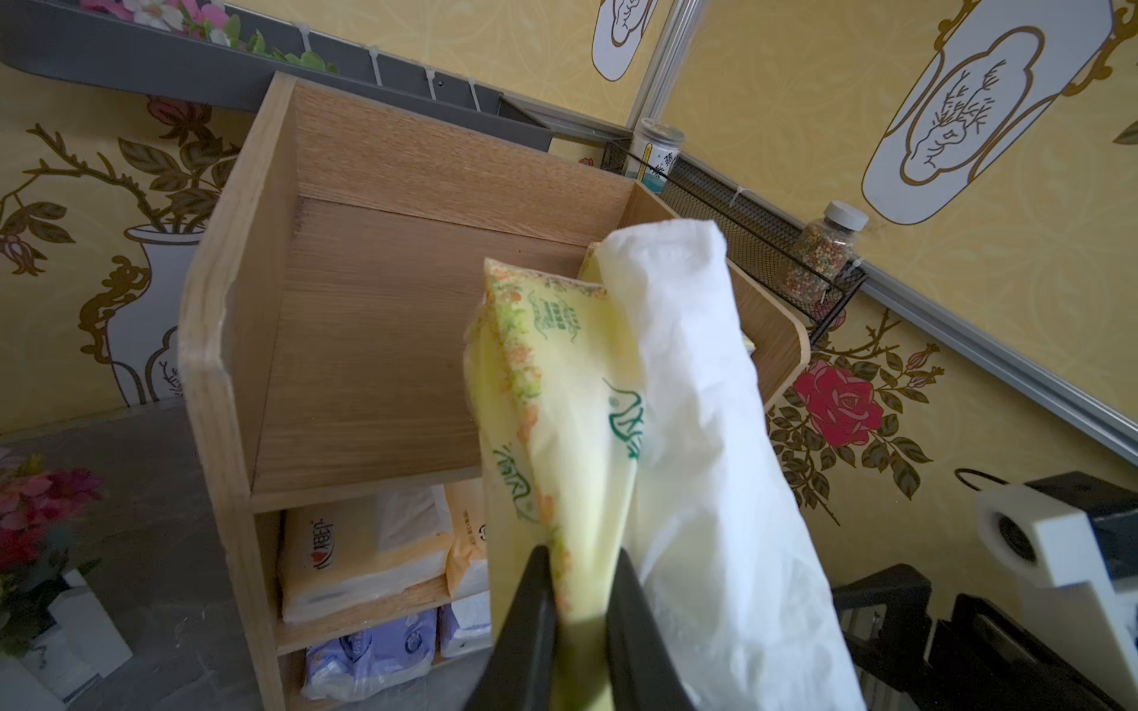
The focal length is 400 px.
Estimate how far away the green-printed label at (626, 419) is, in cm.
10.0
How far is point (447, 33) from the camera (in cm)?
47.5
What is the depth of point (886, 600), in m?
0.231
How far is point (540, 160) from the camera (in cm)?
37.2
